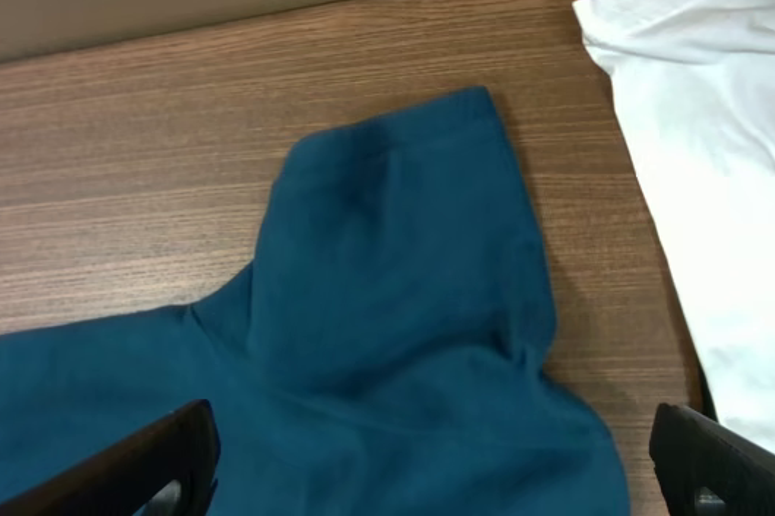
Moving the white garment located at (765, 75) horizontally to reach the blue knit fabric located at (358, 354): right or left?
left
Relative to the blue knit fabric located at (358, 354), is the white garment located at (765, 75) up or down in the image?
up
